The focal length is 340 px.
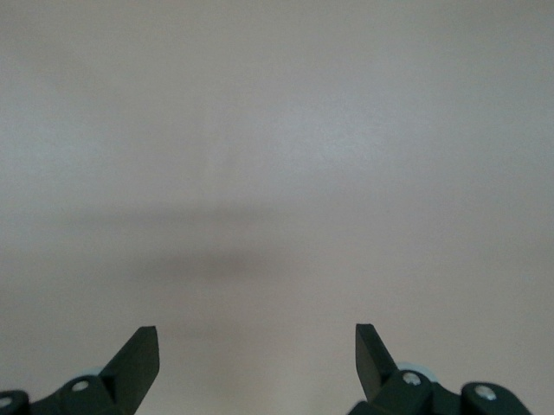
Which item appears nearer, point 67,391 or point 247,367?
point 67,391

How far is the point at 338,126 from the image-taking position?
22.89 inches

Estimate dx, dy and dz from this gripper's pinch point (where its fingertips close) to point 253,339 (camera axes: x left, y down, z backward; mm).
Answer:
(38, 186, -464)

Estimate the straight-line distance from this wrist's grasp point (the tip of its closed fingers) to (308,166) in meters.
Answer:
0.451

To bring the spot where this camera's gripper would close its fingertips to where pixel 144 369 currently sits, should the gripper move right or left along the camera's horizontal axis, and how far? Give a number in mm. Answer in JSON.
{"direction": "left", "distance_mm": 44}

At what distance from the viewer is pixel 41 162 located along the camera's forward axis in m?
0.591

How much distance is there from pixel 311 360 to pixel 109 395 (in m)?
0.583

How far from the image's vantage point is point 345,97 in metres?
0.575

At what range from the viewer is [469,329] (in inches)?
24.48

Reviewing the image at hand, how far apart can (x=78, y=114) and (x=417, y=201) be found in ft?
2.026

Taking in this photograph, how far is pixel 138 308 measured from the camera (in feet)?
2.038

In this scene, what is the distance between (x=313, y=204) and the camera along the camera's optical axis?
0.597 meters

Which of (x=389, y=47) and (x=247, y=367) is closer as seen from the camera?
(x=389, y=47)

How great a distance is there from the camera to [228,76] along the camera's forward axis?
573mm

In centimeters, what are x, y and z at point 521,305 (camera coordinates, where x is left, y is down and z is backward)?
(-45.0, 18.0, -61.6)

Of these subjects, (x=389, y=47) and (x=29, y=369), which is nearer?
(x=389, y=47)

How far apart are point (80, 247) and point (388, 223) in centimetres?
56.0

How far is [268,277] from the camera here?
0.613 metres

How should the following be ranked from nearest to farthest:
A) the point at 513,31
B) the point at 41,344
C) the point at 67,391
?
the point at 67,391 < the point at 513,31 < the point at 41,344

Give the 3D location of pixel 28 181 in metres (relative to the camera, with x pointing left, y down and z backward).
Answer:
(0.451, -0.050, -0.595)

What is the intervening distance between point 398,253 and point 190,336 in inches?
16.33

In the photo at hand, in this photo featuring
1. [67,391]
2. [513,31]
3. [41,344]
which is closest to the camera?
[67,391]

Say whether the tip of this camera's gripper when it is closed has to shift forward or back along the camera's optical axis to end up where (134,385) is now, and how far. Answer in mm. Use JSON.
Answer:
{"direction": "back", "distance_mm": 39}

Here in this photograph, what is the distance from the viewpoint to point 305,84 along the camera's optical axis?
1.881 ft

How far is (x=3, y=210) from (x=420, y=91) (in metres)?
0.771

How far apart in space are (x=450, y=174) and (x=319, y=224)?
0.811 ft

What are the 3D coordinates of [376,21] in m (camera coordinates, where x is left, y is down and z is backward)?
(-0.165, -0.317, -0.560)
